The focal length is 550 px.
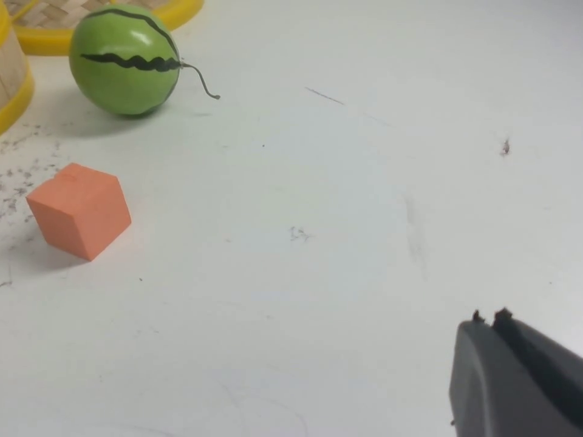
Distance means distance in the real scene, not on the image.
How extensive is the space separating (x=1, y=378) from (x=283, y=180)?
0.621ft

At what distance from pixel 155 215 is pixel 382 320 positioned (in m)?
0.150

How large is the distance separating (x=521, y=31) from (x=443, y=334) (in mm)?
329

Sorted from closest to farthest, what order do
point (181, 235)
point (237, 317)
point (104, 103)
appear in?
point (237, 317), point (181, 235), point (104, 103)

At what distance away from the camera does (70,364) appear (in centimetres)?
25.6

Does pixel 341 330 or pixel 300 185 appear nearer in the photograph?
pixel 341 330

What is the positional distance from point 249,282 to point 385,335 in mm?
75

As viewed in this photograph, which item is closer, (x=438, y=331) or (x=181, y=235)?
(x=438, y=331)

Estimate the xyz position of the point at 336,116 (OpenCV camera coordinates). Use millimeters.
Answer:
(32, -73, 399)

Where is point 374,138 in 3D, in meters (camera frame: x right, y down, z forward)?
(0.056, -0.054, 0.377)

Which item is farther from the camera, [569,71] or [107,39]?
[569,71]

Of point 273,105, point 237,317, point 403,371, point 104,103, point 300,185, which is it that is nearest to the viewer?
point 403,371

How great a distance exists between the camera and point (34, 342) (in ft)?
0.873

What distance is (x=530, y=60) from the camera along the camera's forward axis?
1.448ft

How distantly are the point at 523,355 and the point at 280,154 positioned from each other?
0.286 metres

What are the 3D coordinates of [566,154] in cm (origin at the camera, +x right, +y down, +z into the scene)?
(17.1, -4.0, 35.2)

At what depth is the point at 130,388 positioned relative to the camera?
9.65 inches

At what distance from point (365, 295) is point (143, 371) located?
0.114 metres

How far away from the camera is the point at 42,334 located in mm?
270

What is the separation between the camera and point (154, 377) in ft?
0.816

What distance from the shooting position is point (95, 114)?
418 millimetres

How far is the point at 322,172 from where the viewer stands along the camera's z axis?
0.352 m

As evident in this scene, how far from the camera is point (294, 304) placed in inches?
10.85
